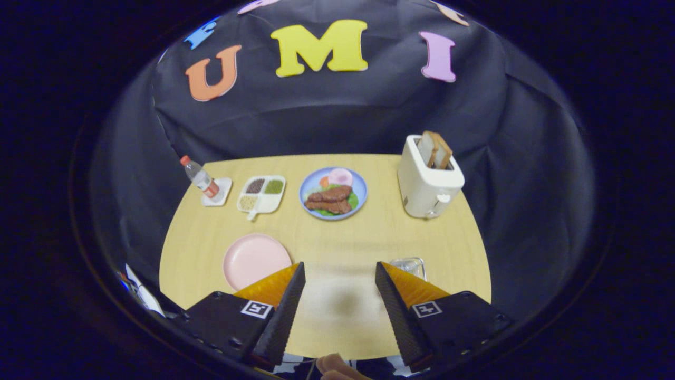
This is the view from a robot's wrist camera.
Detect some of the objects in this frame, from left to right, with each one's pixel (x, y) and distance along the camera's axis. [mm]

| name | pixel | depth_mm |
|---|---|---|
| pink plate | [251, 258] | 390 |
| white divided tray | [260, 202] | 508 |
| blue plate | [310, 184] | 553 |
| brown meat | [340, 193] | 492 |
| brown meat | [341, 207] | 464 |
| white toaster | [426, 192] | 370 |

